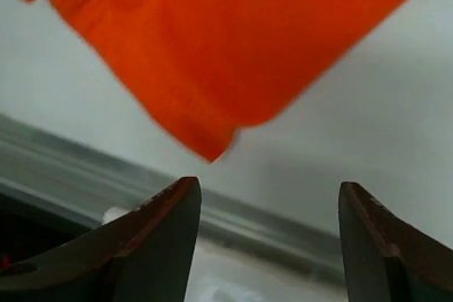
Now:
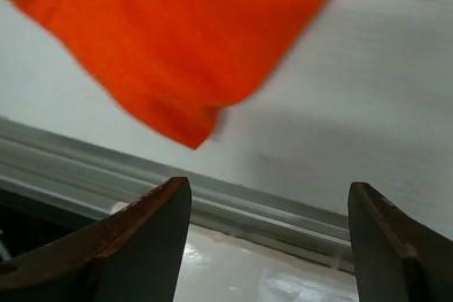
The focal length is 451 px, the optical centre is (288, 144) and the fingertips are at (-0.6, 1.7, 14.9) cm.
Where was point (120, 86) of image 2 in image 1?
[151, 98]
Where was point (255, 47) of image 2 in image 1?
[281, 78]
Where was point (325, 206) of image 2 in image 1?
[308, 222]
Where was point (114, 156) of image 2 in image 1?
[107, 163]
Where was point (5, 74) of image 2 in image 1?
[23, 73]
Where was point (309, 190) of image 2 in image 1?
[297, 208]
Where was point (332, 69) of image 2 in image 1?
[340, 107]
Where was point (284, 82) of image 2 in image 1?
[297, 114]
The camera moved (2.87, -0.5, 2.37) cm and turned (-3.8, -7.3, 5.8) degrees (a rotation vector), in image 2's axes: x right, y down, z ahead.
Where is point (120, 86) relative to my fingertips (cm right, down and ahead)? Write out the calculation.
Same point in image 1: (151, 98)
Lens distortion: small
Without the rotation = (151, 98) rotated by (3.8, 7.3, -5.8) degrees = (206, 80)
Disparity in x = 206 - 120 = 86 px
Pixels from centre = 206 - 288 = -82 px
Depth = (focal length · move right - pixels from centre · move ahead) / disparity = (451 · 2.87 - (-82) · 2.37) / 86 = (1294.37 - (-194.34)) / 86 = 1488.71 / 86 = 17.3 cm
Right of the camera = (x - centre x) · depth / focal length = (120 - 288) · 17.3 / 451 = -6.4 cm
Down from the camera = (y - centre y) · depth / focal length = (86 - 144) · 17.3 / 451 = -2.2 cm
Offset = (right, down, depth) - fingertips = (-6.4, -2.2, 17.3) - (-0.6, 1.7, 14.9) = (-5.8, -3.9, 2.4) cm
Would the fingertips close on that exact spot? no
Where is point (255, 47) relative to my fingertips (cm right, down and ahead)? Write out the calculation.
Same point in image 1: (281, 78)
Lens distortion: small
Without the rotation = (281, 78) rotated by (3.8, 7.3, -5.8) degrees = (331, 45)
Disparity in x = 331 - 255 = 76 px
Pixels from centre = 331 - 288 = 43 px
Depth = (focal length · move right - pixels from centre · move ahead) / disparity = (451 · 2.87 - 43 · 2.37) / 76 = (1294.37 - 101.91) / 76 = 1192.46 / 76 = 15.7 cm
Right of the camera = (x - centre x) · depth / focal length = (255 - 288) · 15.7 / 451 = -1.1 cm
Down from the camera = (y - centre y) · depth / focal length = (47 - 144) · 15.7 / 451 = -3.4 cm
Offset = (right, down, depth) - fingertips = (-1.1, -3.4, 15.7) - (-0.6, 1.7, 14.9) = (-0.5, -5.1, 0.8) cm
Would the fingertips close on that exact spot? no
